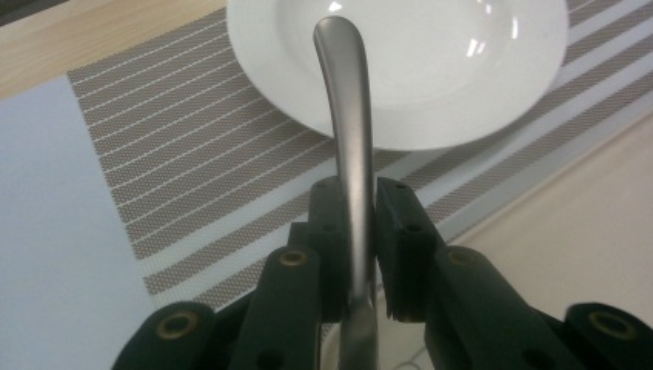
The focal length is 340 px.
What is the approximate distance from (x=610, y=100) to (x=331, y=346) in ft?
0.779

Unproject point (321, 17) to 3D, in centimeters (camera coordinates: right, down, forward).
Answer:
(-0.4, -11.9, 23.7)

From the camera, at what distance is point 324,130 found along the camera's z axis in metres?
0.177

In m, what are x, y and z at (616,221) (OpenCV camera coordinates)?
(0.168, 0.021, 0.192)

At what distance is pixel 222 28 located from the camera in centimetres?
24.7

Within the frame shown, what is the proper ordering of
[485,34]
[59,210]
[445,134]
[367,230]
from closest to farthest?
[367,230] → [445,134] → [59,210] → [485,34]

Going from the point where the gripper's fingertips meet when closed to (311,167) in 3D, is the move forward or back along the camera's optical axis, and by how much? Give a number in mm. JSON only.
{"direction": "forward", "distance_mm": 93}

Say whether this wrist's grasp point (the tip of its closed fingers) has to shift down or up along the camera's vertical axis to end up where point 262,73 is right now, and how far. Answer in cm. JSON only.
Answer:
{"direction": "up", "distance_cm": 7.2}

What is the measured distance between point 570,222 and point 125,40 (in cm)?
34.3

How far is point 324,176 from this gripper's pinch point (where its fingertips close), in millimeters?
93

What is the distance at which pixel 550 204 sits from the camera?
7.67 inches

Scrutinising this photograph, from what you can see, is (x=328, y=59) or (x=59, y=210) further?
(x=59, y=210)

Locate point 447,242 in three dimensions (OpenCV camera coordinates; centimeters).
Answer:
(6.7, 3.2, 18.6)

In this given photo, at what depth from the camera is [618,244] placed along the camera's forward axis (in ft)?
0.616

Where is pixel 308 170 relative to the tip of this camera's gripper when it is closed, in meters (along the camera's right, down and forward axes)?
(-0.021, -0.017, 0.093)

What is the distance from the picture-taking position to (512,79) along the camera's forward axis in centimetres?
19.4

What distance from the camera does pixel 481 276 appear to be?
0.064m

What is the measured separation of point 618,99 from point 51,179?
1.215 feet

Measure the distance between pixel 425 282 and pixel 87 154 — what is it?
0.742ft

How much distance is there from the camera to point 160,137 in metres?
0.216

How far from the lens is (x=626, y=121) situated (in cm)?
21.2

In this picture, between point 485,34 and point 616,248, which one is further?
point 485,34

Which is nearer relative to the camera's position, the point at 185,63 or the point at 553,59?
the point at 553,59

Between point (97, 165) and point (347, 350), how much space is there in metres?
0.201

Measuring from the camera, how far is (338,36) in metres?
0.100

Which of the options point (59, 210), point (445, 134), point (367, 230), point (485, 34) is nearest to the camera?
point (367, 230)

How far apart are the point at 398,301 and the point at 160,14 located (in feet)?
0.993
